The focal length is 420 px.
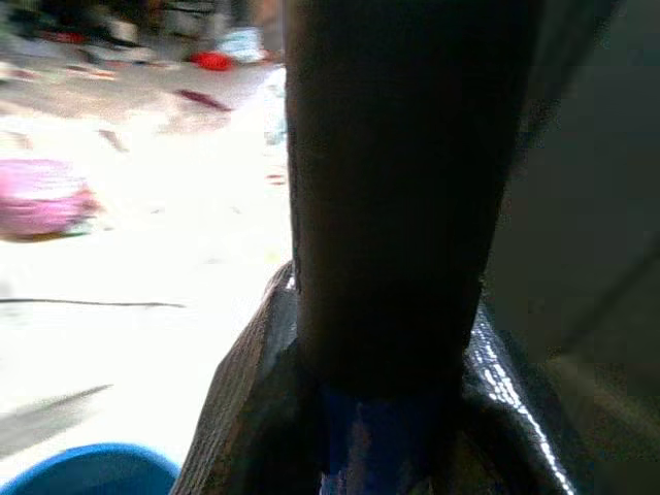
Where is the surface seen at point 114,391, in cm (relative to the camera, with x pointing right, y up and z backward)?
(-44.3, -30.3, -86.5)

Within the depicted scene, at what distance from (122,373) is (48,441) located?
0.550ft

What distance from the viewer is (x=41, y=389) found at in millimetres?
831

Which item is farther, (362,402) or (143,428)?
(143,428)

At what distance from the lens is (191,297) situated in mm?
1110

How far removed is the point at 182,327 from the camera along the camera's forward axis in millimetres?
1028

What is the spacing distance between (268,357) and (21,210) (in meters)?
1.242

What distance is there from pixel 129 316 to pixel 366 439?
3.527 ft

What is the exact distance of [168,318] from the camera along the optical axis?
3.400 feet

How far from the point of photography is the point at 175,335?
1.005 meters

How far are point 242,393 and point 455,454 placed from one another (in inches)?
1.25

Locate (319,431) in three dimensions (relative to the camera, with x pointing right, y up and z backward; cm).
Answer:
(-0.2, -2.7, -6.2)

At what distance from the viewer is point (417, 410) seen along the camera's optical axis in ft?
0.201

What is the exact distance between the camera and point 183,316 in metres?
1.054

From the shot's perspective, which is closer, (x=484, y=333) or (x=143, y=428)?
(x=484, y=333)

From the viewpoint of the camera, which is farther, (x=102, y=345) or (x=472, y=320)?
(x=102, y=345)

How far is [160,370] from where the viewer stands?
3.035 ft

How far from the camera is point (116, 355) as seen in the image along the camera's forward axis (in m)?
0.923

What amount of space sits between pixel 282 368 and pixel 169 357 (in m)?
0.994

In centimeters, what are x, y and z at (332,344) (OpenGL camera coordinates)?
(0.0, -1.4, -5.8)
